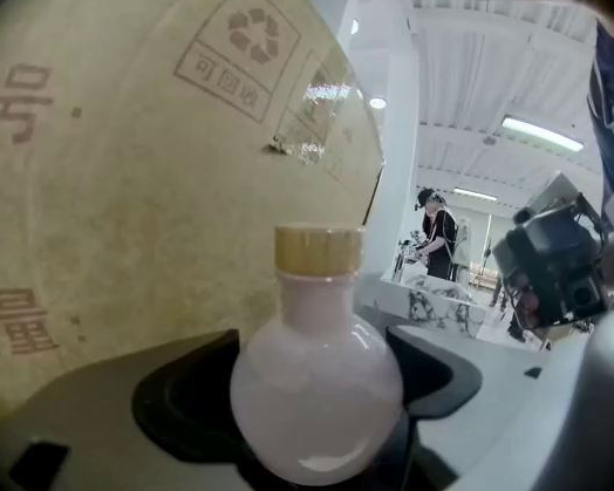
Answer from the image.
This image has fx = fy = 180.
Camera-to-pixel x=455, y=333 range?
533 mm.
Which is farther out, pixel x=439, y=183 or pixel x=252, y=243?
Pixel x=439, y=183.
As seen in the photo, which lies farther from the camera: pixel x=258, y=266 or pixel x=370, y=372?
Pixel x=258, y=266.
Which is nearer in depth, pixel x=315, y=182 or pixel x=393, y=152?
Pixel x=315, y=182.
